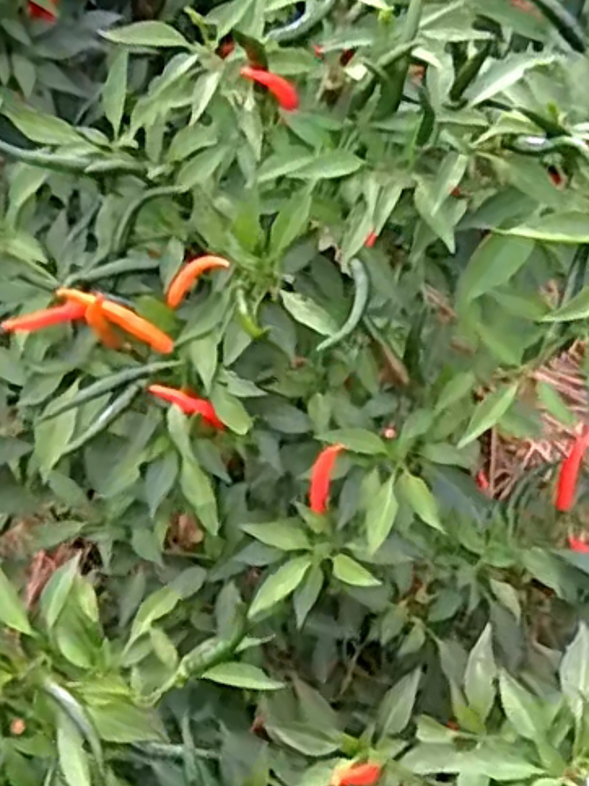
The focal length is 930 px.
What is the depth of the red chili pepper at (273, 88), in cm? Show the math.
Edges: (248, 65), (297, 107)
True size ≈ 3.6 cm
Apparent size = √((297 - 248)² + (107 - 65)²) = 65 px
Distance from the camera = focal length × true size / apparent size = 930 × 3.6 / 65 = 51.5 cm
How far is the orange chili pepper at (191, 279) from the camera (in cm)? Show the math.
Edges: (166, 303), (224, 258)
True size ≈ 4.1 cm
Apparent size = √((224 - 166)² + (303 - 258)²) = 73 px
Distance from the camera = focal length × true size / apparent size = 930 × 4.1 / 73 = 52.2 cm
